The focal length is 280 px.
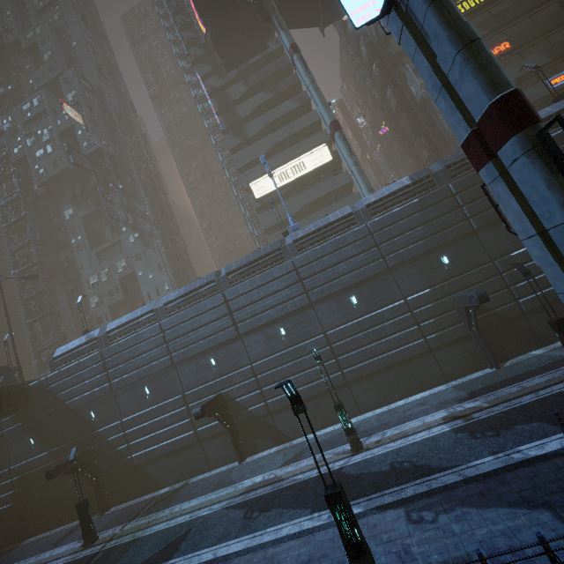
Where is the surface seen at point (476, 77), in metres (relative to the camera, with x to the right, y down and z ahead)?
(5.28, -5.56, 7.66)

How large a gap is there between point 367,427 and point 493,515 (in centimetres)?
926

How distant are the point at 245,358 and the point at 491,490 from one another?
619 inches

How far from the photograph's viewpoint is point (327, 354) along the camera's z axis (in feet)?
65.5

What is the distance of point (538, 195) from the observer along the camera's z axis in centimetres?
738

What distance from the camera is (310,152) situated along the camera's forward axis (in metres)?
33.3

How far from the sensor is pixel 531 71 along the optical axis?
28.3 meters

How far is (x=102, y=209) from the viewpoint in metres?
44.9

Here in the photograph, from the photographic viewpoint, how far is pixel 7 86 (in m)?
50.4

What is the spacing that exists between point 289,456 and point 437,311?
43.8 feet

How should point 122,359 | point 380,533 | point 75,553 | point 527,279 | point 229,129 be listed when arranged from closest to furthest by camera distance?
point 380,533
point 527,279
point 75,553
point 122,359
point 229,129

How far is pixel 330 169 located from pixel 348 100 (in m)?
29.9

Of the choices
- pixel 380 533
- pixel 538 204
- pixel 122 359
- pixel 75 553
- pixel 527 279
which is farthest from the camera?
pixel 122 359

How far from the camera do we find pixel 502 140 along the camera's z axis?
7637 millimetres

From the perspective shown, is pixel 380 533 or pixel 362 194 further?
pixel 362 194

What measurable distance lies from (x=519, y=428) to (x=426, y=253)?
37.7 ft

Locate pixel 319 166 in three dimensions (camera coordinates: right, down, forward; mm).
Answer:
(4412, -13651, 33219)

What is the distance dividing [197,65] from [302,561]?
166 ft

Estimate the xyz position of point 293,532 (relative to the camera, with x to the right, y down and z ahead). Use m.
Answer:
(0.42, 9.46, 10.64)

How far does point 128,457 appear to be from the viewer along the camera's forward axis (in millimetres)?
22359

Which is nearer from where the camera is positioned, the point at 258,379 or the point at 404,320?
the point at 404,320

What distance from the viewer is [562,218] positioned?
7.00 m

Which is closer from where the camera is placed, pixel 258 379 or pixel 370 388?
pixel 370 388
